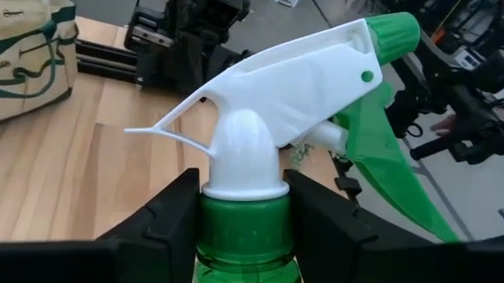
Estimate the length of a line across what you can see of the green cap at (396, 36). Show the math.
True size: about 1.5 cm
Edge pixels: (389, 14), (402, 55)
Size in pixels = sqrt((402 - 389)^2 + (55 - 14)^2) = 43 px
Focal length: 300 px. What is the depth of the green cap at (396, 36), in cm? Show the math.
Distance = focal length * true size / size in pixels = 300 * 1.5 / 43 = 10.5 cm
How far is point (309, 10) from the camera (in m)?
3.96
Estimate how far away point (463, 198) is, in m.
2.18
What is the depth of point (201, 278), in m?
0.09
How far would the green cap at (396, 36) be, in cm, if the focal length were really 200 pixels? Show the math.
Distance = focal length * true size / size in pixels = 200 * 1.5 / 43 = 7.0 cm
